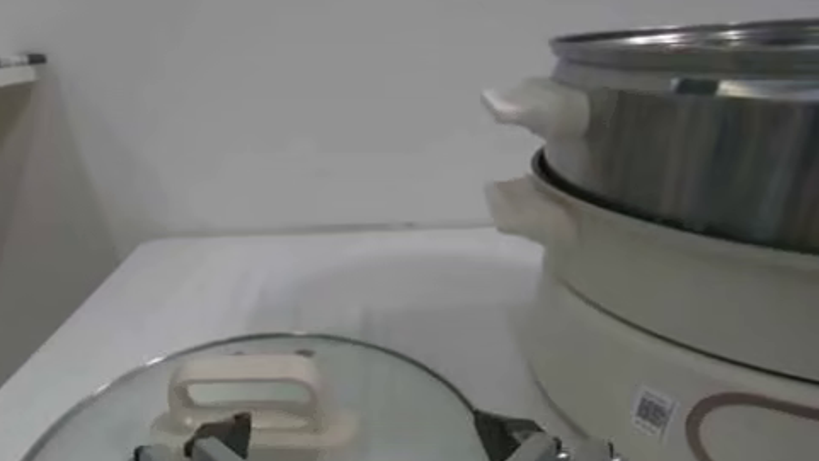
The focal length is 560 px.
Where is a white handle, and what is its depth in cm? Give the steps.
Location: (528, 215)
Edges: (494, 220), (562, 206)
Size in the image = sqrt((562 - 494)**2 + (220 - 206)**2) = 69 px
Real size ~ 3.8 cm
Distance = focal length * real size / size in the image = 560 * 3.8 / 69 = 30.8 cm
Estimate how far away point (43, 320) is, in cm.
77.1
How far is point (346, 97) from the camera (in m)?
0.626
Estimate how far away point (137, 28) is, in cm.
60.8
